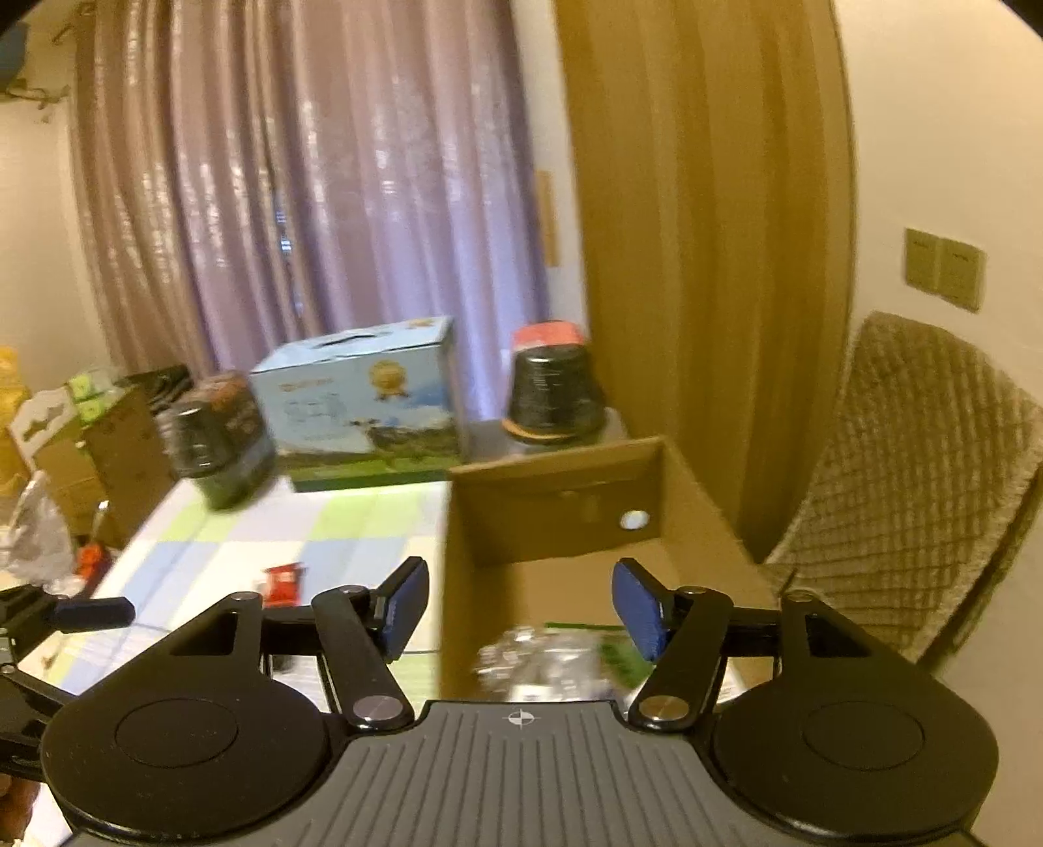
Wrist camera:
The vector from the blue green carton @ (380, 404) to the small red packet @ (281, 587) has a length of 10.3 in.
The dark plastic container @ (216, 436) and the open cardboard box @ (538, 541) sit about 19.1 in from each other.
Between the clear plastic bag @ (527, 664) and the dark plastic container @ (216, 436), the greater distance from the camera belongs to the dark plastic container.
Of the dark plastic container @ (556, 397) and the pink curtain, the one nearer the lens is the dark plastic container.
